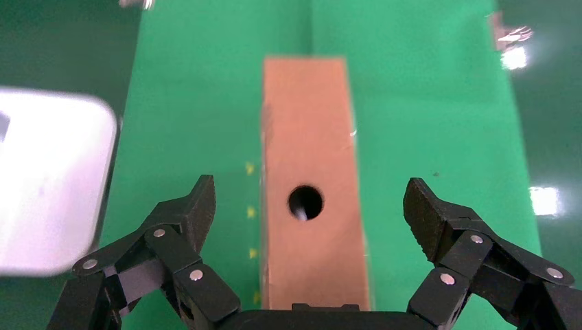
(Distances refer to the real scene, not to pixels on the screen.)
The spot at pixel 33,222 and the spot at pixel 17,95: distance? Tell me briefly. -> About 20.0 centimetres, straight-line.
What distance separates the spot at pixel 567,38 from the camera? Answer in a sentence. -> It's 50.7 centimetres away.
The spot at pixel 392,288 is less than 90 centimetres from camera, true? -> Yep
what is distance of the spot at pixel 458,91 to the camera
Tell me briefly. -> Roughly 46.7 centimetres.
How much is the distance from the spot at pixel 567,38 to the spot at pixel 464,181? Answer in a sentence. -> It comes to 33.4 centimetres.
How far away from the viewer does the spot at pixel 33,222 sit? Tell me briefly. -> Around 41.1 centimetres.
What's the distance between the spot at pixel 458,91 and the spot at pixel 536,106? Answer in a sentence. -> That's roughly 13.0 centimetres.
